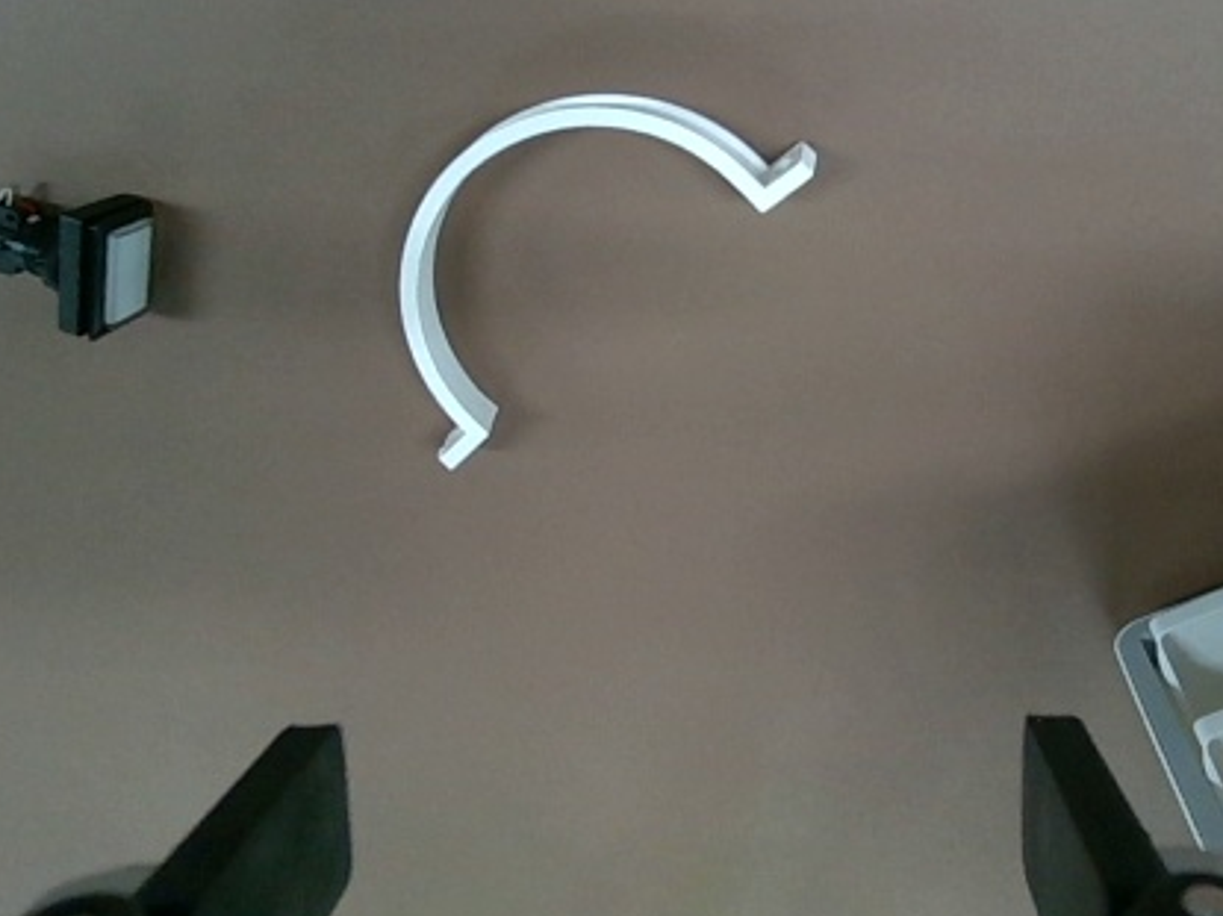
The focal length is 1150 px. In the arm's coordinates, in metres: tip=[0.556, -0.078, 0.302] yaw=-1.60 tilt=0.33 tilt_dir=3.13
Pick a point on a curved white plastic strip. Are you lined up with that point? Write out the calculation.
Curved white plastic strip: pixel (764, 181)
Spot straight below the gripper: (727, 171)
Offset right in the picture ≈ 0.013 m
Offset up in the picture ≈ -0.006 m
Picture right, in the arm's axes = (cos(yaw), sin(yaw)) = (cos(-1.60), sin(-1.60)) = (-0.029, -1.000)
Picture up, in the arm's axes = (-sin(yaw), cos(yaw)) = (1.000, -0.029)
Move = offset right × picture right + offset up × picture up = 0.013 × (-0.029, -1.000) + (-0.006) × (1.000, -0.029) = (-0.006, -0.013) m
Target = tip + move = (0.556, -0.078) + (-0.006, -0.013) = (0.550, -0.091) m
Distance to move = √((-0.006)² + (-0.013)²) = 0.014 m
Lined up (within 0.02 m)? 0.014 < 0.02, so yes
